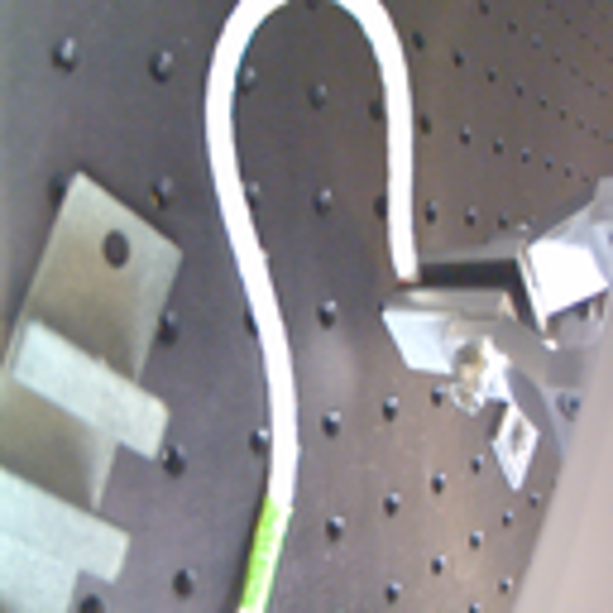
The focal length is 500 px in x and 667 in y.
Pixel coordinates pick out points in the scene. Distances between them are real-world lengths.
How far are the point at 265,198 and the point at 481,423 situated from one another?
0.115 m

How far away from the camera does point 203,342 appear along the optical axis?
0.124 meters

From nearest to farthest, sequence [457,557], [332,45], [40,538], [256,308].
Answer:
1. [40,538]
2. [256,308]
3. [332,45]
4. [457,557]

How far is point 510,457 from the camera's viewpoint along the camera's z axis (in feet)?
0.656

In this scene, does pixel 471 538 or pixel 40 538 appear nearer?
pixel 40 538

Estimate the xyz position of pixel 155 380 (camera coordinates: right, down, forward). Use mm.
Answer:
(-35, 14, 116)

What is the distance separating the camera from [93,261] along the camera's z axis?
0.348 feet

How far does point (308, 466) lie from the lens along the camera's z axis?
0.142 m

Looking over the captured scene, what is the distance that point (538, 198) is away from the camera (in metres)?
0.225

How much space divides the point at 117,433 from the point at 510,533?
0.177 m

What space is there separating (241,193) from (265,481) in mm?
58

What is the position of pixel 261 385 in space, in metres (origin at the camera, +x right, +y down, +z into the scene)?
(-0.011, 0.016, 0.133)

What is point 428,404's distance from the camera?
172mm

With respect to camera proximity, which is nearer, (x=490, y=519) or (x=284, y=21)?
(x=284, y=21)

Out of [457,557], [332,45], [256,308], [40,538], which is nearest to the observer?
[40,538]

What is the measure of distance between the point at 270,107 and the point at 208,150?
2.3cm

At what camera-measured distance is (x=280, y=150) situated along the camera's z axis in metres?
0.138

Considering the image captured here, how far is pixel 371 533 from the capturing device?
0.156 metres

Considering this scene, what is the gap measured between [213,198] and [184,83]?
0.077 ft

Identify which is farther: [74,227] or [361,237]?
[361,237]

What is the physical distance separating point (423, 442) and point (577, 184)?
6.50 inches

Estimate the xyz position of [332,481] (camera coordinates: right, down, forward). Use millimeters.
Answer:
(9, 40, 147)

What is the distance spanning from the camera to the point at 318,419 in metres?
0.144
